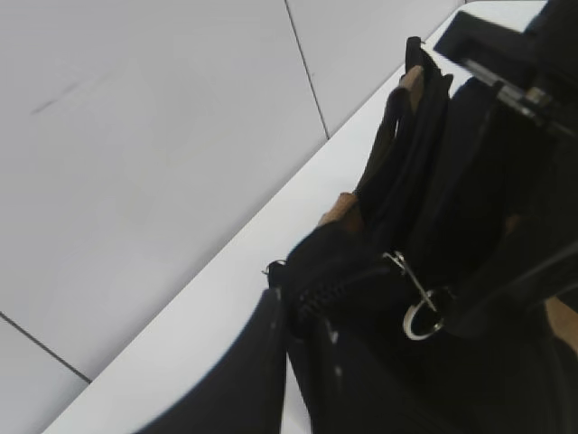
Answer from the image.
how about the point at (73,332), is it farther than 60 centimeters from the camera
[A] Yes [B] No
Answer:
B
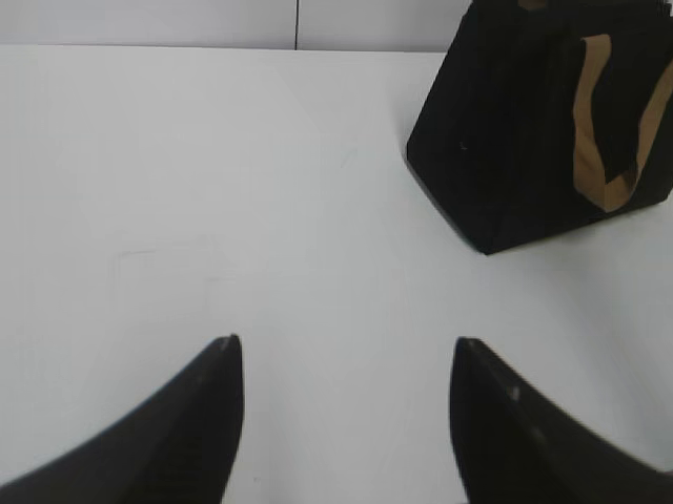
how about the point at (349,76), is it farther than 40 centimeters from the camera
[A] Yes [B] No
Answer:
A
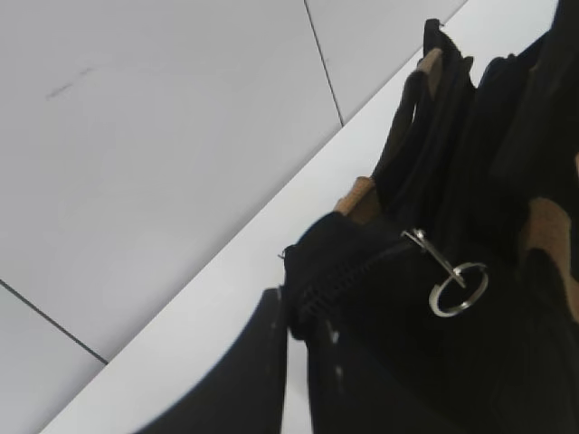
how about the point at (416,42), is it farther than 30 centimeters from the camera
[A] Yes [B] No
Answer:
A
